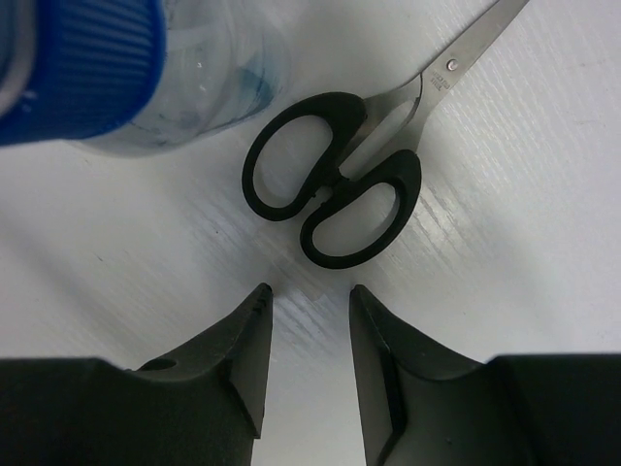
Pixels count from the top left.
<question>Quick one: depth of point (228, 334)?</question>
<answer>9.5 cm</answer>
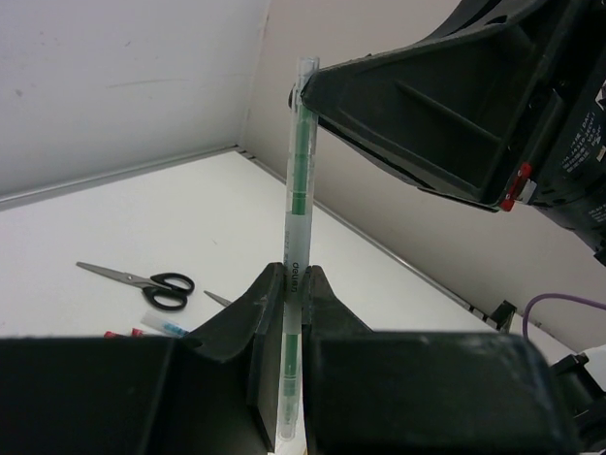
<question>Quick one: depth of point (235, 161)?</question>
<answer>87.1 cm</answer>
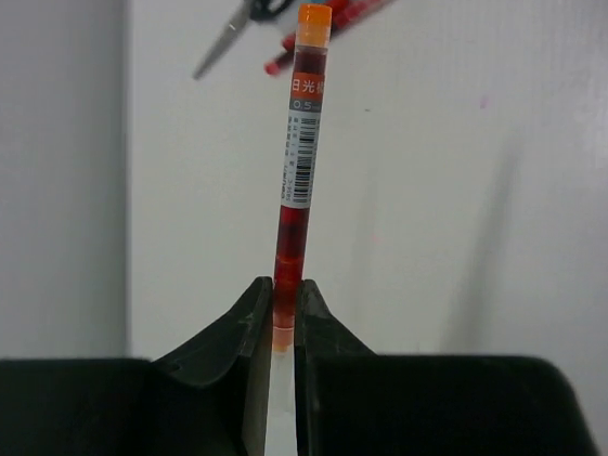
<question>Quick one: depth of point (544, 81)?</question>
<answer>22.2 cm</answer>
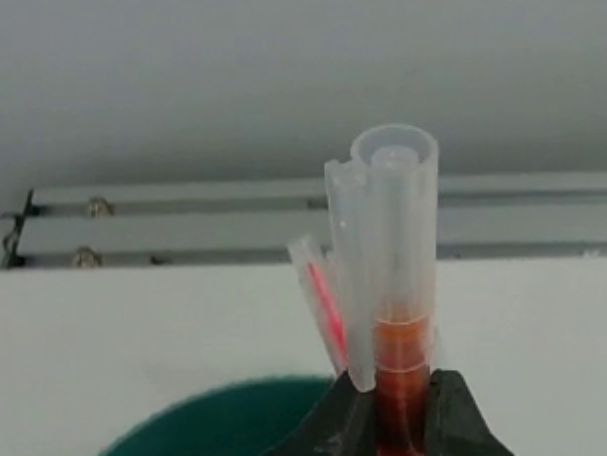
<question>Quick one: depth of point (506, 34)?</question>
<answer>33.3 cm</answer>
